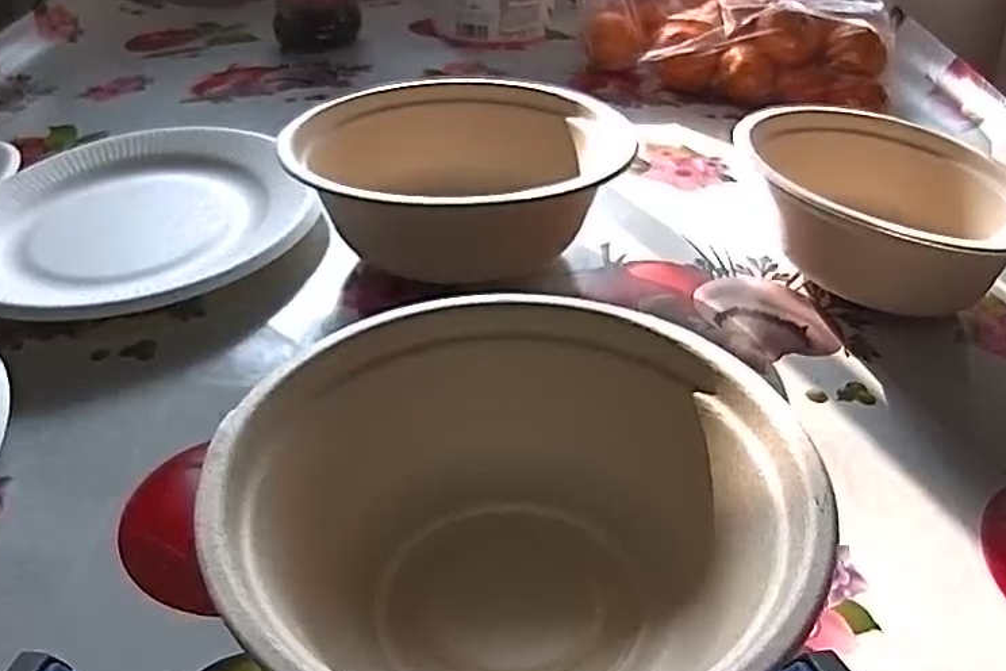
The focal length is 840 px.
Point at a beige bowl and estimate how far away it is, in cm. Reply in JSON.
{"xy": [517, 157], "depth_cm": 33.5}
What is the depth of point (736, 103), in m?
0.457
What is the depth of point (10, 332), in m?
0.302
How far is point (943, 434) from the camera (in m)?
0.234
